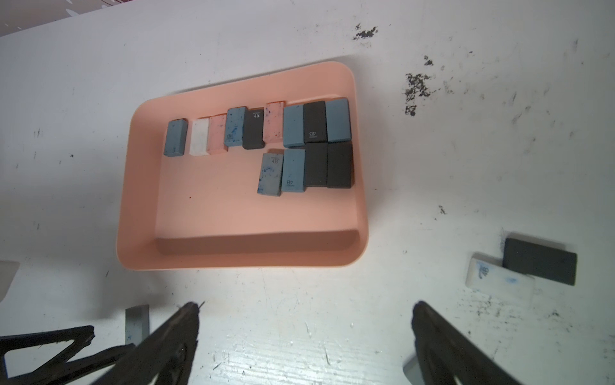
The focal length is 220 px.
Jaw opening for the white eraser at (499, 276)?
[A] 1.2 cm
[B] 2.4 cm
[B] 2.4 cm
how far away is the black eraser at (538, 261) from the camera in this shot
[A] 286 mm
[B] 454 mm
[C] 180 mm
[C] 180 mm
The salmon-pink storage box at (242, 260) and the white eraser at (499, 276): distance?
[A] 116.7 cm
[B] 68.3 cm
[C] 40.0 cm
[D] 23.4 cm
[D] 23.4 cm
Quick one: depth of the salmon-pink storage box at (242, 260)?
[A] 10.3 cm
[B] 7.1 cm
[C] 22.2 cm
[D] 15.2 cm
[C] 22.2 cm
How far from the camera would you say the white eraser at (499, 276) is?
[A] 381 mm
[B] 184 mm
[B] 184 mm
